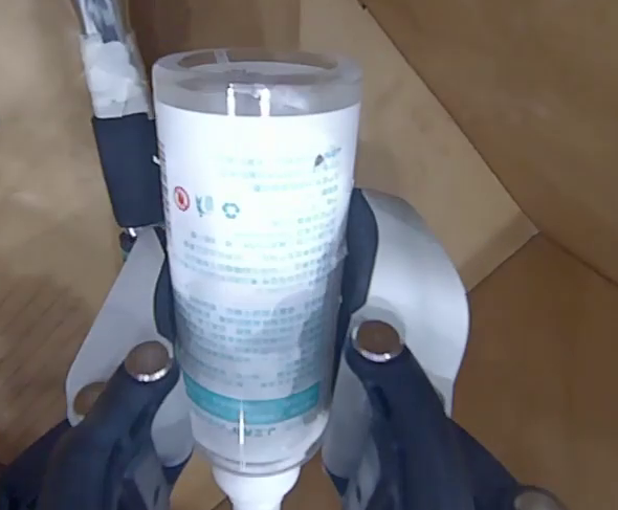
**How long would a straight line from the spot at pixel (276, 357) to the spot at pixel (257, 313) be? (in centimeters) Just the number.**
1.2

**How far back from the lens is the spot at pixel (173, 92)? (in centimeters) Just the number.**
9.3

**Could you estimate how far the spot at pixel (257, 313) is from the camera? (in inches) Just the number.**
4.3

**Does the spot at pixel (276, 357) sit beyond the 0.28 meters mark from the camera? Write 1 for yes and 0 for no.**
0

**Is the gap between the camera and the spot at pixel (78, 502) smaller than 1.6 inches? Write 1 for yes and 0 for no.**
0

